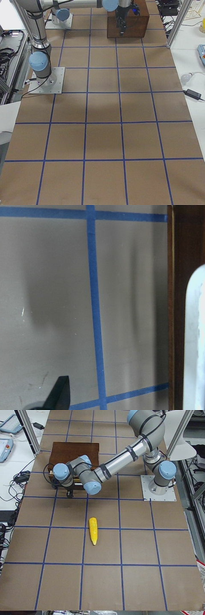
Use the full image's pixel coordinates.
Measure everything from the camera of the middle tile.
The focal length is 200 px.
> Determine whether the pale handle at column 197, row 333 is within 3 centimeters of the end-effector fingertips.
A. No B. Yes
A
